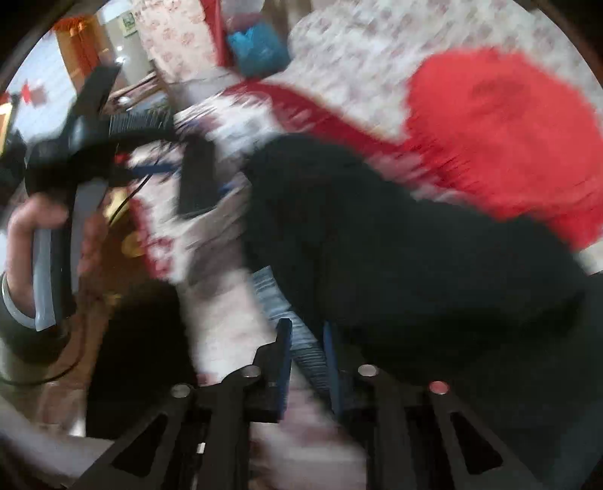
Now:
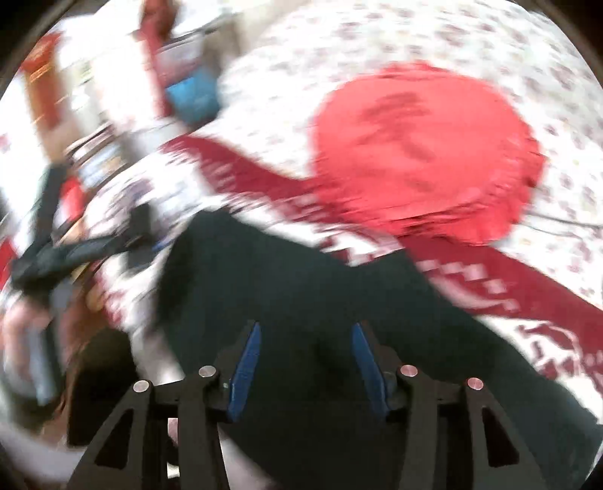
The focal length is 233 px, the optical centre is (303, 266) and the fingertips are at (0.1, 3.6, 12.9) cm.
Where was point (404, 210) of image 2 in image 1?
[517, 193]
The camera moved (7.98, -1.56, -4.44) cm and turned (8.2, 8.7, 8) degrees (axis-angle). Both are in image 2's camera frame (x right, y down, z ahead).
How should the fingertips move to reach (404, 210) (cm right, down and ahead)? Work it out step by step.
Match in image 1: (517, 193)
Lens distortion: too large to triangulate
Estimated depth ≈ 28.1 cm
Right of the camera ≈ 13.4 cm
Down from the camera ≈ -7.4 cm
Offset = (right, down, depth) − fingertips = (13.4, -7.4, 28.1) − (0.1, 3.6, 12.9) = (13.3, -11.0, 15.2) cm
Would closing now pinch that exact spot? no
